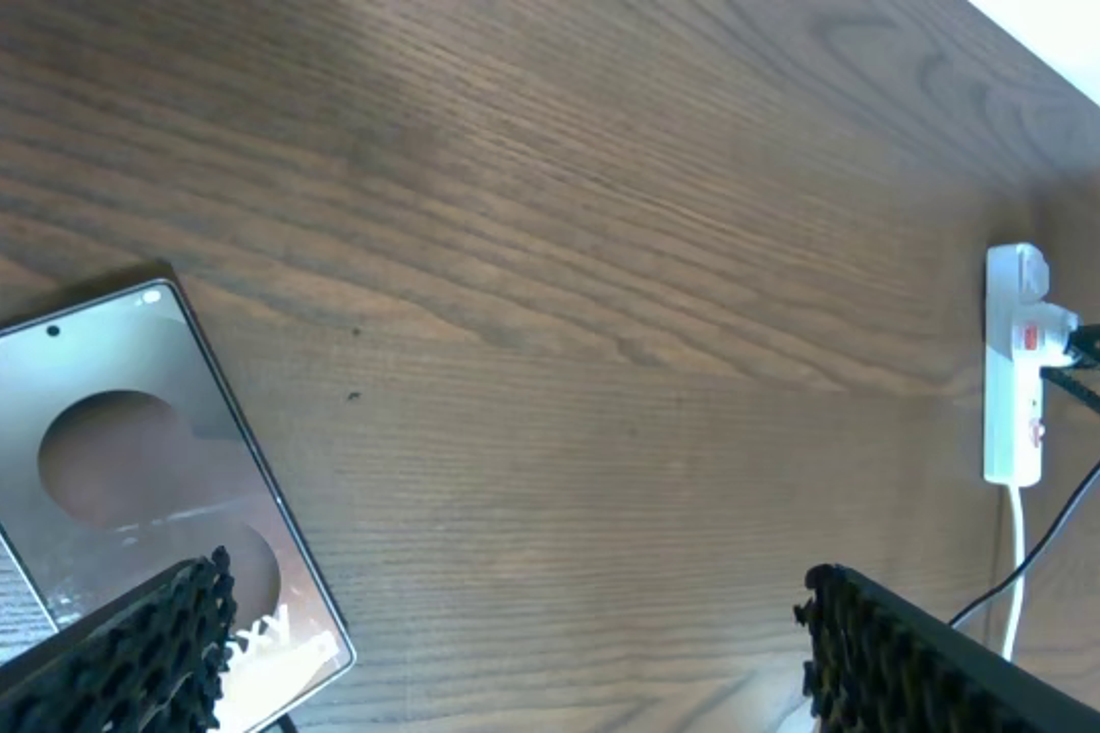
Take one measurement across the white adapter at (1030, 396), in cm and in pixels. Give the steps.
Real size ≈ 20.6 cm
Endpoints: (1029, 486), (1033, 247)
Size in the image = sqrt((1033 - 1029)^2 + (486 - 247)^2) = 239 px
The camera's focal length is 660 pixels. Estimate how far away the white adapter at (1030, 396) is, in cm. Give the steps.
Depth = focal length * real size / size in the image = 660 * 20.6 / 239 = 56.9 cm
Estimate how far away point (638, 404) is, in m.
0.36
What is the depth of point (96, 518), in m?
0.21
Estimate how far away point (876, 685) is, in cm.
7.8
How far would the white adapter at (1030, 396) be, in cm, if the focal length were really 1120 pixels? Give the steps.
Depth = focal length * real size / size in the image = 1120 * 20.6 / 239 = 96.5 cm
